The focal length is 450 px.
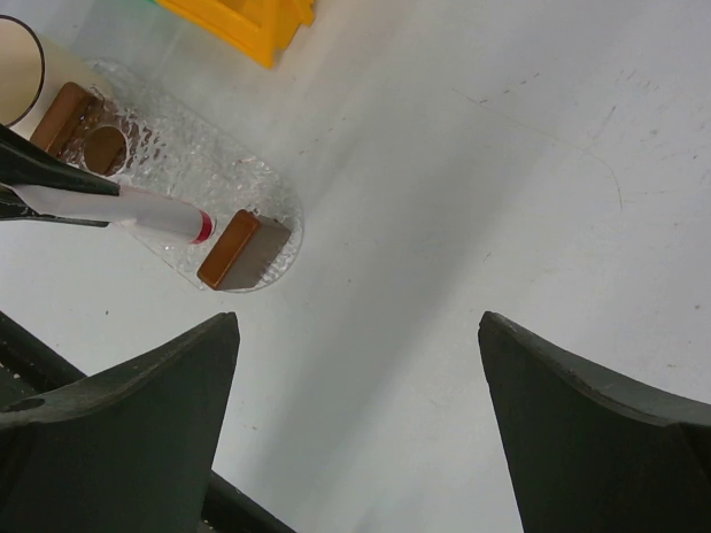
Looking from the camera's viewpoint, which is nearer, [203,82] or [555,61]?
[555,61]

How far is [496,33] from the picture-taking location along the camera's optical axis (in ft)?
1.20

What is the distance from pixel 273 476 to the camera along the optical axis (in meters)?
0.39

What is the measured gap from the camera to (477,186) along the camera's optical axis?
36.7 cm

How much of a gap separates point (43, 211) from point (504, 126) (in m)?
0.32

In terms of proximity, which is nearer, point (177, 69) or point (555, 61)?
point (555, 61)

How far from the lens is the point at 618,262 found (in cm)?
34.8

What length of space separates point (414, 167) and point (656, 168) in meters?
0.19

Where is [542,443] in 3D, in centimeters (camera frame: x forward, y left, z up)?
(9.9, -4.2, -4.0)

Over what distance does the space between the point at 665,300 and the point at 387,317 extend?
0.22 m

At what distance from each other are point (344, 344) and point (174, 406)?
11.35 inches

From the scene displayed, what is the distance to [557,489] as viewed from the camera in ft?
0.30

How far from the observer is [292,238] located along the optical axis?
1.286 feet

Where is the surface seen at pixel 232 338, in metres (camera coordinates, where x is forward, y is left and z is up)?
(0.144, 0.039, -0.023)

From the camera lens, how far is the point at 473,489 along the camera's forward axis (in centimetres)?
36.4

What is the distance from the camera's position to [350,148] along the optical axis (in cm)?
38.5

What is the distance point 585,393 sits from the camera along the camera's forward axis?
0.08 metres

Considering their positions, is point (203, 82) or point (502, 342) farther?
point (203, 82)

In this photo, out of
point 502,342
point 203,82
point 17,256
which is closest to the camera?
point 502,342

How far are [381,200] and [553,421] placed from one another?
11.84 inches

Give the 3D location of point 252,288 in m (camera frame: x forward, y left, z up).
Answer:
(0.394, 0.090, -0.020)

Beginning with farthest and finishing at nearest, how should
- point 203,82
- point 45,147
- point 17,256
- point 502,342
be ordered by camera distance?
point 17,256, point 203,82, point 45,147, point 502,342

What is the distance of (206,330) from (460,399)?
28.9cm
